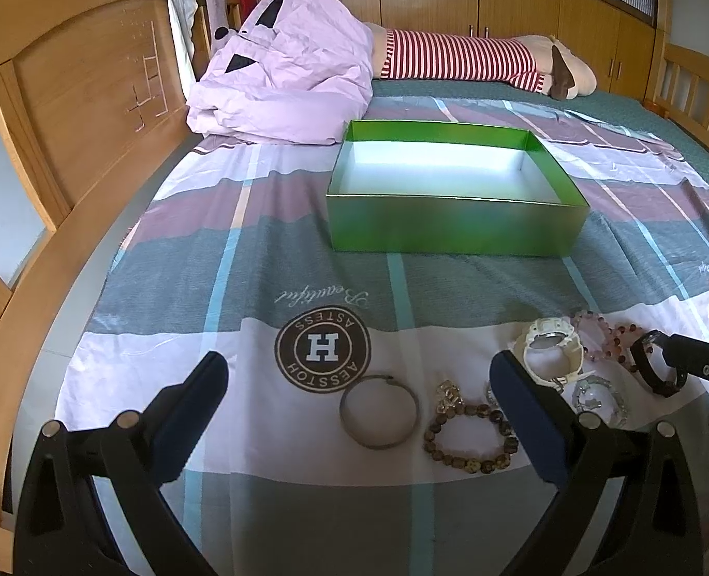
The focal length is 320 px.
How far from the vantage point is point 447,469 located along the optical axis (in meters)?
0.192

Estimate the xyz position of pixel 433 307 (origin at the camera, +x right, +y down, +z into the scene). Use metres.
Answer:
(0.072, 0.018, 0.284)

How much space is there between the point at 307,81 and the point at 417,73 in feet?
1.576

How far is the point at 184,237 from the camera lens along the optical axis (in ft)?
1.231

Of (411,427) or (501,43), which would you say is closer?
(411,427)

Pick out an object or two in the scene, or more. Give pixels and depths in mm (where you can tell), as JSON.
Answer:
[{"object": "green box", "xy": [454, 170], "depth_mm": 432}, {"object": "headboard", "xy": [47, 105]}]

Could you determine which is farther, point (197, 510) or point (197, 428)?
point (197, 510)

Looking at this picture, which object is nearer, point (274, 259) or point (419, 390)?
point (419, 390)

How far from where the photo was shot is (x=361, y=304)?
0.291m

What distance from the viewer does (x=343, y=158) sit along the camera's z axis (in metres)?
0.364

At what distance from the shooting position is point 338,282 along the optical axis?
30.9 centimetres

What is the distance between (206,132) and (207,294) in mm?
401

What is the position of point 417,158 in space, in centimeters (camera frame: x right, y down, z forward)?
(9.5, -19.3, 44.3)

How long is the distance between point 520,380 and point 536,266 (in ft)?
0.885

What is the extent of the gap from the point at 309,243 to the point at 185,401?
0.921 ft

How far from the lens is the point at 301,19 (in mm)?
521

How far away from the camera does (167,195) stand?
45.6 centimetres

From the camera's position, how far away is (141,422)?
64 mm
